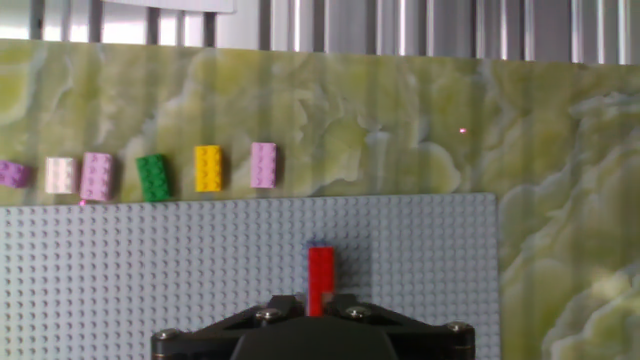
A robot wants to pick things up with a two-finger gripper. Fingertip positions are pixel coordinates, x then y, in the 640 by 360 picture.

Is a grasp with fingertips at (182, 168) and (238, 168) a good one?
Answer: Yes

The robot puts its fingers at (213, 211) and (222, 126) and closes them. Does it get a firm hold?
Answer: Yes

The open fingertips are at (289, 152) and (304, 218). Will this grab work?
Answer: No

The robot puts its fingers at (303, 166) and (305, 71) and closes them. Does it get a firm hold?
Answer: No

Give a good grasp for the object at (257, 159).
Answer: [[236, 165], [289, 166]]

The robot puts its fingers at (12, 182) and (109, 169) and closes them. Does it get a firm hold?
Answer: No

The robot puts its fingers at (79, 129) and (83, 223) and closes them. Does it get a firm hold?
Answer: No

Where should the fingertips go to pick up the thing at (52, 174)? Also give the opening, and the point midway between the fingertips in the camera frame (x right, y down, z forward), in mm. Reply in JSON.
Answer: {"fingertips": [[53, 208], [72, 142]], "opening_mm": 47, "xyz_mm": [-178, -1, 311]}

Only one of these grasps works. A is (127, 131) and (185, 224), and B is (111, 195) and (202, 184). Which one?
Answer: A

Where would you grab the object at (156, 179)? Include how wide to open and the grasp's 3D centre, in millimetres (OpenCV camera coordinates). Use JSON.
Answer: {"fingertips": [[126, 184], [184, 173]], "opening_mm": 39, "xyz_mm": [-117, 2, 315]}

